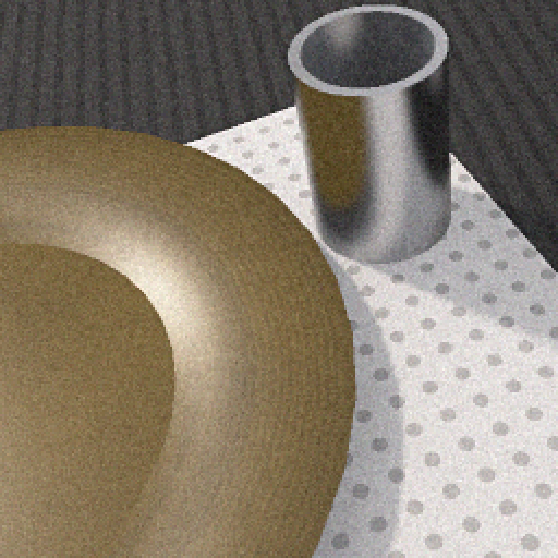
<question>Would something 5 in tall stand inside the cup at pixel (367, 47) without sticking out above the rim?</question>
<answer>nope</answer>
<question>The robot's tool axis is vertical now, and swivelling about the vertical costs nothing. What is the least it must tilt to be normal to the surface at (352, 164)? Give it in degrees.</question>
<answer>90</answer>
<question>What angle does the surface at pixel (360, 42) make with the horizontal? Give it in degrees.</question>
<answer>90</answer>
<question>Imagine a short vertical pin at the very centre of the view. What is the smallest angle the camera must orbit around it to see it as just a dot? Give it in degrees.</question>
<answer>44</answer>
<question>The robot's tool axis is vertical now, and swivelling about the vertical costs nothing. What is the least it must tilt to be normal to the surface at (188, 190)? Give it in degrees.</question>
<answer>7</answer>
